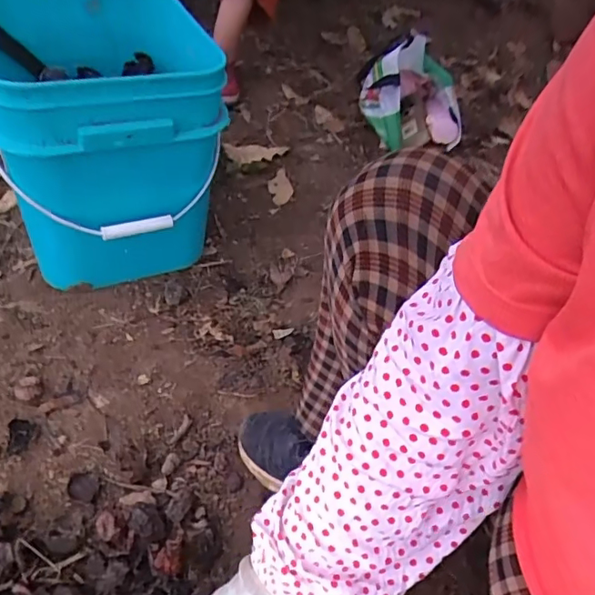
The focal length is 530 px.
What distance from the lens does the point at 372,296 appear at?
0.384 meters

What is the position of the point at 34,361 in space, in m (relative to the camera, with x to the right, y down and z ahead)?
(-0.375, 0.091, 0.751)

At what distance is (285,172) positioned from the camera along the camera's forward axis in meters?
1.191

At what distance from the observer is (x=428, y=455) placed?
0.337 metres

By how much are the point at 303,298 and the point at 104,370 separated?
34.9 centimetres

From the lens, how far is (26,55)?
2.932 ft

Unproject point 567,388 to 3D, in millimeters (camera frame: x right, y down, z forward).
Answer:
(115, 39, 226)

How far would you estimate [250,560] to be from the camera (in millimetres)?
411

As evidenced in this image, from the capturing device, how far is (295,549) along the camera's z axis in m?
0.383

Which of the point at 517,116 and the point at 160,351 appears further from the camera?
the point at 517,116

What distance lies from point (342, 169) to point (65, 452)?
2.756ft

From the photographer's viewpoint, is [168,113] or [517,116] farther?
[517,116]

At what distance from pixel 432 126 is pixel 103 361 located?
0.957 meters

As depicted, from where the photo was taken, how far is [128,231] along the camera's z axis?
76.8cm

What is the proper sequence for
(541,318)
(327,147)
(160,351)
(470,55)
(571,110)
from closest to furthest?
(571,110) → (541,318) → (160,351) → (327,147) → (470,55)

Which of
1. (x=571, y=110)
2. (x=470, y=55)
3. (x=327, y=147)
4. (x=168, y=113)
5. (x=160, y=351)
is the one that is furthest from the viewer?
(x=470, y=55)

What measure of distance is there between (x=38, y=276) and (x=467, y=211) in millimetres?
761

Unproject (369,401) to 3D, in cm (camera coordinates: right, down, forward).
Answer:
(4.9, 7.1, 35.9)

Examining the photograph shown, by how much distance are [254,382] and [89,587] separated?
317mm

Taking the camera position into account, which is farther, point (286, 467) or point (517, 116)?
point (517, 116)

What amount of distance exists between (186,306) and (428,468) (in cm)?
58.9

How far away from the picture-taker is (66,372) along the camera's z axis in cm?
73.7

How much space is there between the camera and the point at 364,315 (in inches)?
15.71
